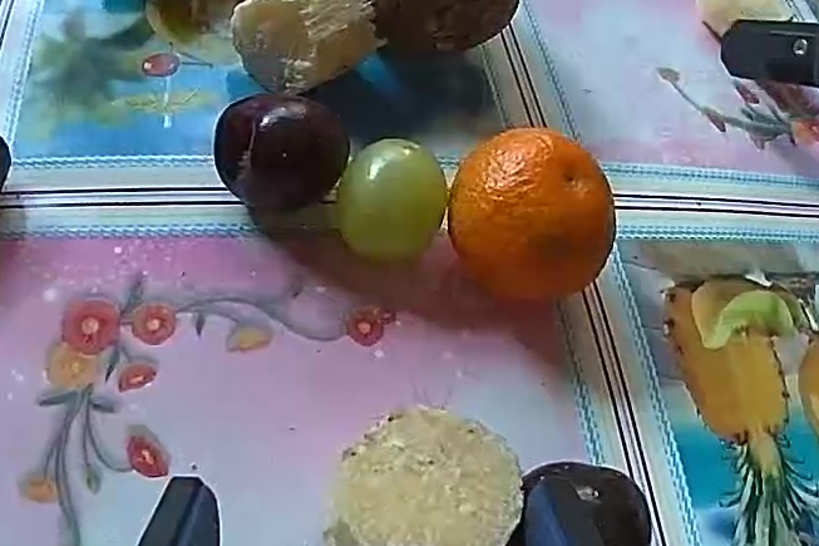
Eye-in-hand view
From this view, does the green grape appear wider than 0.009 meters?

Yes

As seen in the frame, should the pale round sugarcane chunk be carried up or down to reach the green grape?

up

